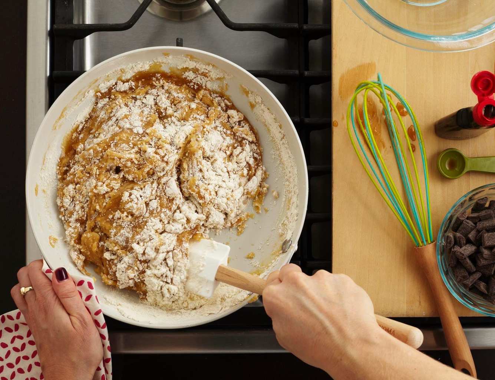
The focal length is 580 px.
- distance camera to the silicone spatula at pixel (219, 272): 58.9 cm.
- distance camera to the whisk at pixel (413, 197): 62.7 cm.
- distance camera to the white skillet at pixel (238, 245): 64.9 cm.
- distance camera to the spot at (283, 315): 52.8 cm.
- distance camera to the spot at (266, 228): 64.6 cm.
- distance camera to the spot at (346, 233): 62.8 cm.
